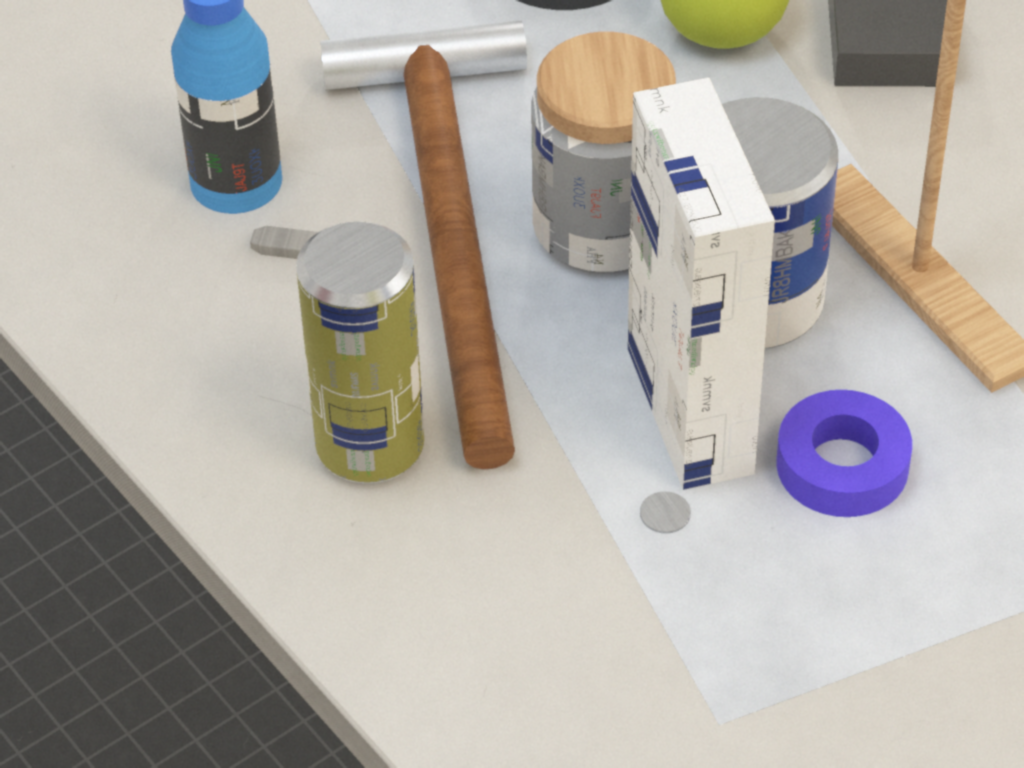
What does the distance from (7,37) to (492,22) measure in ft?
0.885

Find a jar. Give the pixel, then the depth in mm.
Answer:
(589, 144), 1376 mm

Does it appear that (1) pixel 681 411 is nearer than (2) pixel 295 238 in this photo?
Yes

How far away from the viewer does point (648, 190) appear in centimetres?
128.8

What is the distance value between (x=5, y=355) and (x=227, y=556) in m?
0.192

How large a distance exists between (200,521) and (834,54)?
44.7 centimetres

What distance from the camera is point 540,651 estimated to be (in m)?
1.293

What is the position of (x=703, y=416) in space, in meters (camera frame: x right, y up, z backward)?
(0.089, -0.015, -1.313)

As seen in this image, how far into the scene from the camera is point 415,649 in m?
1.294

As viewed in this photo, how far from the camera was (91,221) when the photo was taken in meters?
1.475

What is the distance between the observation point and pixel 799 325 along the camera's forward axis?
1401mm

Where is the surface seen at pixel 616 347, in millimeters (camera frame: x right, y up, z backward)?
(52, 18, -1412)

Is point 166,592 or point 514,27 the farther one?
point 166,592

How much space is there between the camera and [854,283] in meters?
1.438

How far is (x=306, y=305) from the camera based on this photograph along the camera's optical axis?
1274 mm

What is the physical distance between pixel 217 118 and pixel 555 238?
0.181m

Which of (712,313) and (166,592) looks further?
(166,592)

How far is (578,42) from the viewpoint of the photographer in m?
1.401
